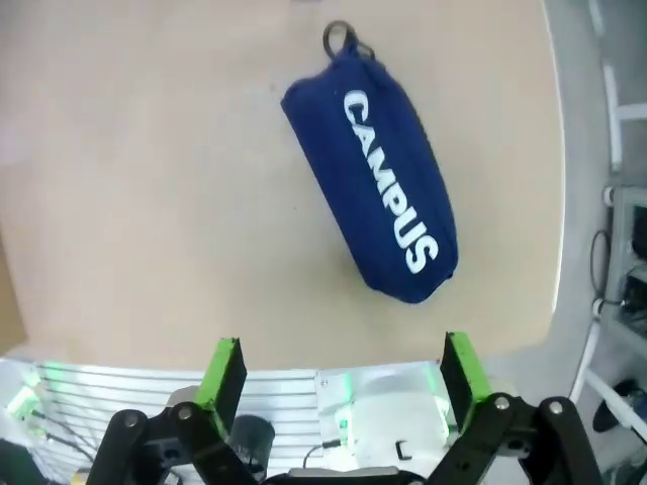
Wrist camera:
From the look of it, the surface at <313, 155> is 27.4 cm from the camera.
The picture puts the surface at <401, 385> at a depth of 52.2 cm.
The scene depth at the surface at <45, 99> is 31.4 cm.
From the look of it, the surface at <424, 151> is 29.5 cm from the camera.
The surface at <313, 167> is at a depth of 28.5 cm.
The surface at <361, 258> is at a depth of 29.7 cm.
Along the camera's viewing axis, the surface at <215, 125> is 32.5 cm out.
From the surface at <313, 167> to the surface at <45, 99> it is 34.1 cm.
